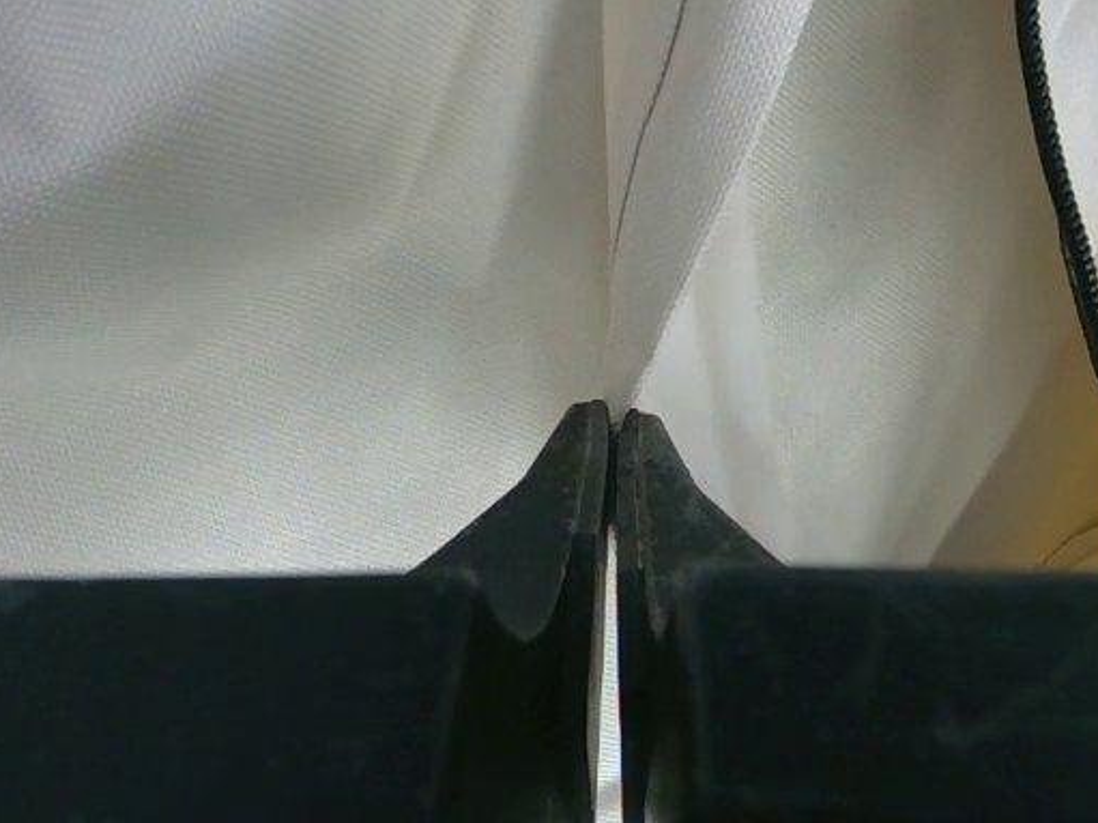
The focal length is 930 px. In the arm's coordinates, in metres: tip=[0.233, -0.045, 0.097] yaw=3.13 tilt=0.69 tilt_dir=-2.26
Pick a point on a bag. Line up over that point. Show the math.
Bag: pixel (310, 130)
Where the gripper would land: (541, 366)
Offset right in the picture ≈ -0.036 m
Offset up in the picture ≈ 0.045 m
Picture right, in the arm's axes = (cos(yaw), sin(yaw)) = (cos(3.13), sin(3.13)) = (-1.000, 0.012)
Picture up, in the arm's axes = (-sin(yaw), cos(yaw)) = (-0.012, -1.000)
Move = offset right × picture right + offset up × picture up = -0.036 × (-1.000, 0.012) + 0.045 × (-0.012, -1.000) = (0.035, -0.045) m
New position = tip + move = (0.233, -0.045) + (0.035, -0.045) = (0.268, -0.090) m
Distance to move = √(0.035² + (-0.045)²) = 0.057 m
Lined up before moving (within 0.02 m)? 0.057 ≥ 0.02, so no
